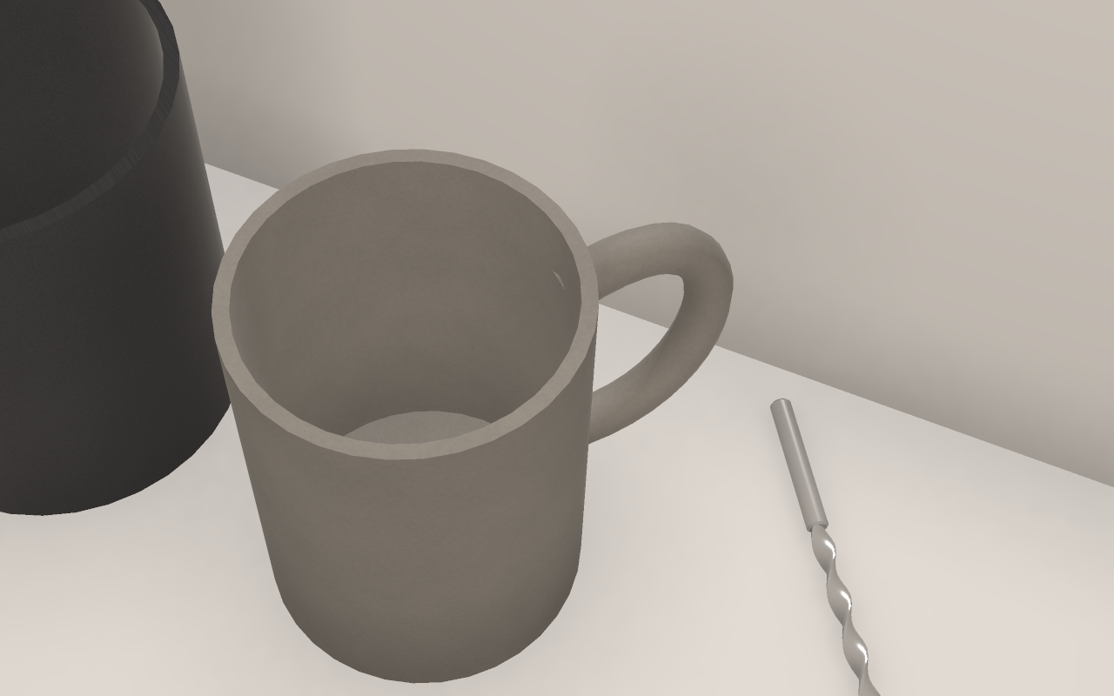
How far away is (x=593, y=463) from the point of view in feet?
1.239

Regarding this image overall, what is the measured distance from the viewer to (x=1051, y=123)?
303mm

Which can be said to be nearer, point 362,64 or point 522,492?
point 522,492

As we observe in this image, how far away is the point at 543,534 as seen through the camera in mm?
317

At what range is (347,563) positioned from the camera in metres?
0.307

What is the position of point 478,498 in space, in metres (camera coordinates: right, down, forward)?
(-0.014, 0.026, 0.290)

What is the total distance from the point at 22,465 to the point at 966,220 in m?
0.198

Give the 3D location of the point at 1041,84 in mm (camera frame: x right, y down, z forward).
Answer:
(85, -46, 297)

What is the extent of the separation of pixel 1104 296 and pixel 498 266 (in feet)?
0.391

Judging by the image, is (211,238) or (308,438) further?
(211,238)

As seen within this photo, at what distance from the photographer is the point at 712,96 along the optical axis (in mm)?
333

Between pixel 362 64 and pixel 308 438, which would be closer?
pixel 308 438

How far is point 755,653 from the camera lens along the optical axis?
35.2cm

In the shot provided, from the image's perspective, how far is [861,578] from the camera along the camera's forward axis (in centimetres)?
36.3

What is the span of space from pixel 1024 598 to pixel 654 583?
0.079m

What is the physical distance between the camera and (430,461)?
275mm

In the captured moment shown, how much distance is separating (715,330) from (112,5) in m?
0.138
